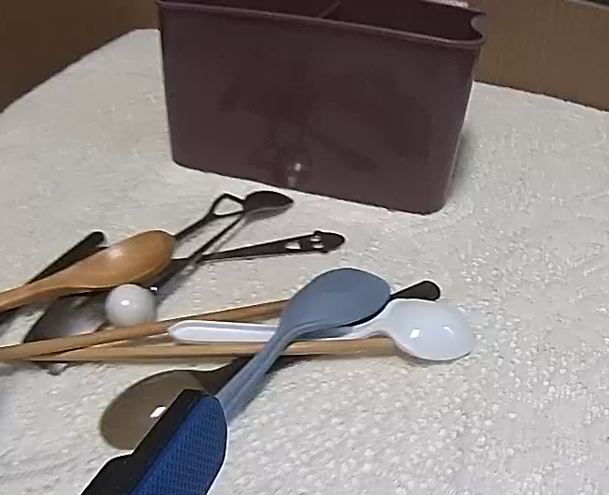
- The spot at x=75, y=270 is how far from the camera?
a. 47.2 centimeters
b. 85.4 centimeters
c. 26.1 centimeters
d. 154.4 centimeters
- c
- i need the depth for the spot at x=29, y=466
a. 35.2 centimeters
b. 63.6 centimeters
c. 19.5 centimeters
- c
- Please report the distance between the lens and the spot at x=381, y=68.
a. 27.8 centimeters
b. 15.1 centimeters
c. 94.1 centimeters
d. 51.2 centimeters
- a
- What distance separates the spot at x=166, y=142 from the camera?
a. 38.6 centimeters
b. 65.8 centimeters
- a
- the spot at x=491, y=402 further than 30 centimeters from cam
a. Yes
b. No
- b
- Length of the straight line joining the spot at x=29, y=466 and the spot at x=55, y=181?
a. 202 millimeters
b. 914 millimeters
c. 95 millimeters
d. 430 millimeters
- a
